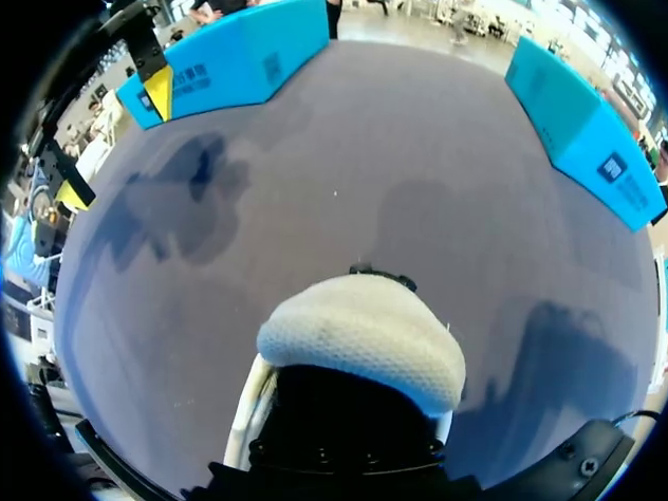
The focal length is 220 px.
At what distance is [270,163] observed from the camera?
0.201 metres

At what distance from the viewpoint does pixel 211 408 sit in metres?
0.126

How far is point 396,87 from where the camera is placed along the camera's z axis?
0.239 metres

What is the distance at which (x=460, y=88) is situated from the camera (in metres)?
0.240

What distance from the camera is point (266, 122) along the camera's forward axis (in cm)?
22.8

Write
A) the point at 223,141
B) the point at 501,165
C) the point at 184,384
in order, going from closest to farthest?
the point at 184,384 → the point at 501,165 → the point at 223,141

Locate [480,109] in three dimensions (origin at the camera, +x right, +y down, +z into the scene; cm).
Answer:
(20.3, -20.5, 21.8)

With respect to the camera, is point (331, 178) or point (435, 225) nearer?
point (435, 225)

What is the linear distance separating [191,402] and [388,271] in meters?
0.200

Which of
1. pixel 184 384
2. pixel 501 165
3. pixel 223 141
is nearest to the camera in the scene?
pixel 184 384

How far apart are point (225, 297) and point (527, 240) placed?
26.9 cm

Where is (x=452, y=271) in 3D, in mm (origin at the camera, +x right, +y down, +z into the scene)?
(88, 15, 148)

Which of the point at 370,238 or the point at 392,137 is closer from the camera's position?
the point at 370,238

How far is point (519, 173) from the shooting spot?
174mm

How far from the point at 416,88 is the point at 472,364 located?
33.5 centimetres

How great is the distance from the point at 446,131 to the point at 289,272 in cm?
22.0

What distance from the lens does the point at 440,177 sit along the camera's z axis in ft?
0.582

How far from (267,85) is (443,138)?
0.771 feet

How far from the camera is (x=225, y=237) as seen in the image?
176mm

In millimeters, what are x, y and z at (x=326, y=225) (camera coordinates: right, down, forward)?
(-6, -19, 170)

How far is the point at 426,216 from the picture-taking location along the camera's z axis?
6.50 inches

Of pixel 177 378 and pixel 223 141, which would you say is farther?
pixel 223 141

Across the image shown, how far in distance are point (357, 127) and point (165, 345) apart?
28.7 centimetres
